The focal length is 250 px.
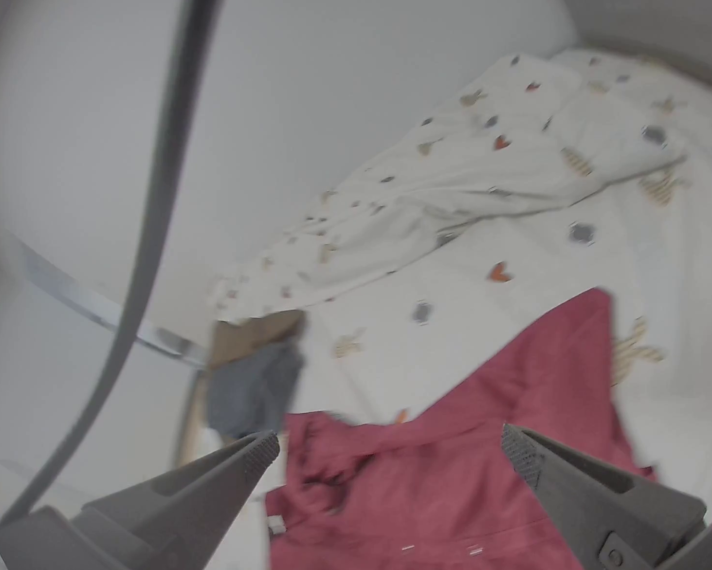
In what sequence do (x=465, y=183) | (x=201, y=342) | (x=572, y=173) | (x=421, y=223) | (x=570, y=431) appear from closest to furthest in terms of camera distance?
(x=570, y=431)
(x=572, y=173)
(x=465, y=183)
(x=421, y=223)
(x=201, y=342)

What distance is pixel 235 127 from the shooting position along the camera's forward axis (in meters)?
0.833

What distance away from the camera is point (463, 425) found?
24.1cm

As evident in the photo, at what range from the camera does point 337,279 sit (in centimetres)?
64.8

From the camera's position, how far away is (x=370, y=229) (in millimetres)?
549

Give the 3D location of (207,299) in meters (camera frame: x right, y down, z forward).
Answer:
(-0.794, 0.064, 1.260)

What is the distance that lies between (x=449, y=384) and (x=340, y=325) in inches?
12.25

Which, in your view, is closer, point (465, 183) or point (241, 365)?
point (465, 183)

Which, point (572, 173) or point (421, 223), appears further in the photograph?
point (421, 223)

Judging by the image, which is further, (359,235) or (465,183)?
(359,235)

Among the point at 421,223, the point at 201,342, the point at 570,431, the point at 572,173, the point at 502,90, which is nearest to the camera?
the point at 570,431

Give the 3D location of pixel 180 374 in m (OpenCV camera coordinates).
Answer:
(-2.179, 1.021, 2.682)

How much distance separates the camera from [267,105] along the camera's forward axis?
77.8 cm

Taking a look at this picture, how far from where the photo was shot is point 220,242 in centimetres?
120.4

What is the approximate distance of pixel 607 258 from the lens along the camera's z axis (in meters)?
0.230

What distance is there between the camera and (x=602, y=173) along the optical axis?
9.73 inches

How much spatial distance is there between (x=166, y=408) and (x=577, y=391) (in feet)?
11.308

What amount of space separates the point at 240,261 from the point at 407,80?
108.2cm

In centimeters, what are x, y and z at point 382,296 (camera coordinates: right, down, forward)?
(5.5, 2.3, 52.3)

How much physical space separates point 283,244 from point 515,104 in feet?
2.761

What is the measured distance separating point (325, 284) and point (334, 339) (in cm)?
17.6

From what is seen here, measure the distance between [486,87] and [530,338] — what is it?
2.532 feet

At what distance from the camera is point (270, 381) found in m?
0.532
